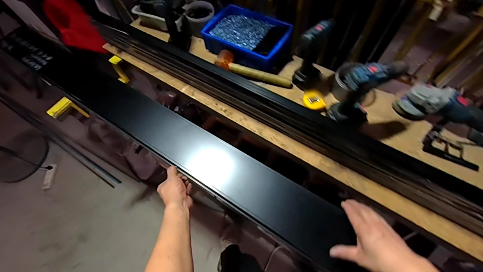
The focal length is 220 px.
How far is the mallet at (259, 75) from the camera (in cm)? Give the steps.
Opposite edges: (217, 55), (291, 88)
True size ≈ 28.7 cm
Size in the image = √((291 − 217)² + (88 − 55)²) = 81 px
Depth = focal length × true size / size in the image = 220 × 28.7 / 81 = 78.0 cm
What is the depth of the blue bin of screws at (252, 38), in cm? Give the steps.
Opposite edges: (205, 25), (289, 55)
True size ≈ 34.2 cm
Size in the image = √((289 − 205)² + (55 − 25)²) = 89 px
Depth = focal length × true size / size in the image = 220 × 34.2 / 89 = 84.5 cm
